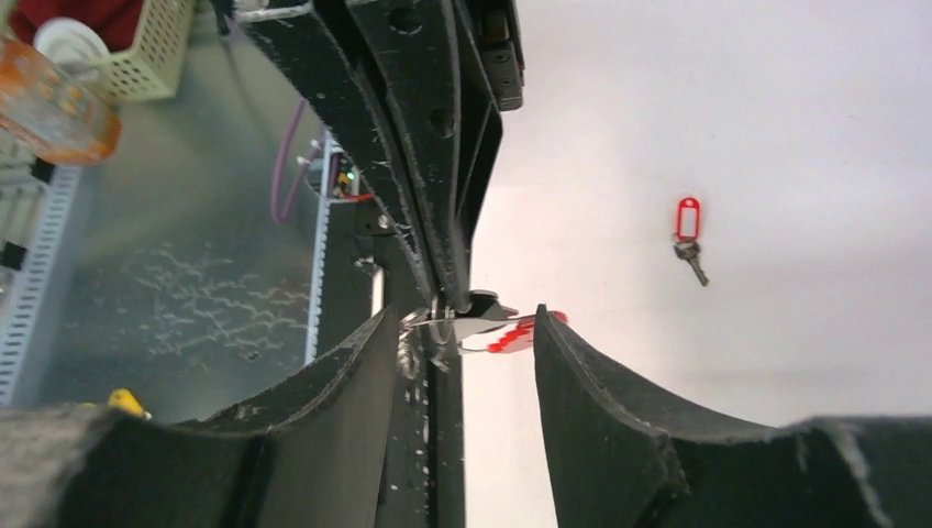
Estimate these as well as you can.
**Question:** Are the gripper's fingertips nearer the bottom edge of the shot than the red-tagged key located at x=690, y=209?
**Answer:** Yes.

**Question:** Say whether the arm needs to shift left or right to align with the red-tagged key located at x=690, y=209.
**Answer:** The answer is right.

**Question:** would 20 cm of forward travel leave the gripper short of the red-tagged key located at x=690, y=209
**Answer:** yes

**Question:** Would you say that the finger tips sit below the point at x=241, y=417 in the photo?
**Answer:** No.

